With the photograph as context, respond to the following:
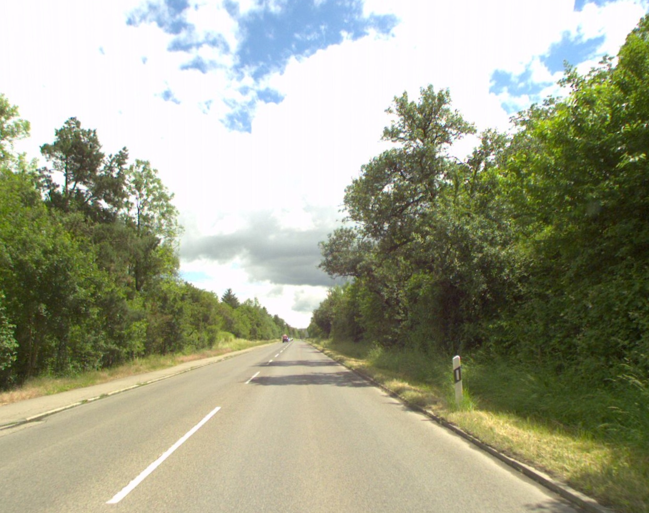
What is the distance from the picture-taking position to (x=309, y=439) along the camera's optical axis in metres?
7.09

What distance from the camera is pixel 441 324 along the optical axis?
63.2ft

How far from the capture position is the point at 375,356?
2855cm

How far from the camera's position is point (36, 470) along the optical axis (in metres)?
5.74

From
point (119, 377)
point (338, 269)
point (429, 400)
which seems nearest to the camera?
point (429, 400)

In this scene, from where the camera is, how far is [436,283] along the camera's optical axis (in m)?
18.2

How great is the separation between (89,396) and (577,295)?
13897mm

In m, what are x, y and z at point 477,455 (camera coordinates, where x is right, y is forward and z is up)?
(1.95, 6.29, -2.51)

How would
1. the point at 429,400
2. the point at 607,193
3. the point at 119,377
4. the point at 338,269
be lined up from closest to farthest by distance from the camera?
the point at 429,400 < the point at 607,193 < the point at 119,377 < the point at 338,269

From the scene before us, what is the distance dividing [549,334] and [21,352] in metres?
18.6

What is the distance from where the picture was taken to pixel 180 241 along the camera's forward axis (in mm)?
37359

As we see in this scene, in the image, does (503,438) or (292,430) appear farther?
(292,430)

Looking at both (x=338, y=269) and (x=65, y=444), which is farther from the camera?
(x=338, y=269)

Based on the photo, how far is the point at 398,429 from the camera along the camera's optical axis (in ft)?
26.0

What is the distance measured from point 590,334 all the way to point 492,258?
19.5 ft

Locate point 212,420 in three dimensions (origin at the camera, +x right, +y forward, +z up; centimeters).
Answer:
(-210, 895, -301)

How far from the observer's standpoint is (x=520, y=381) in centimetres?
1092

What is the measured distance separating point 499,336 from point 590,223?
474cm

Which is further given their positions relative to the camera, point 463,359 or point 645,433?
point 463,359

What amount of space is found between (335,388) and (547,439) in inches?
335

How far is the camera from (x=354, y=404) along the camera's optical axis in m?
11.0

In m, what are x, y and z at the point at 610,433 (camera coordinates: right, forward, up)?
(4.15, 7.37, -2.57)

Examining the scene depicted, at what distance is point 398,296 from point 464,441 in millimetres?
22870
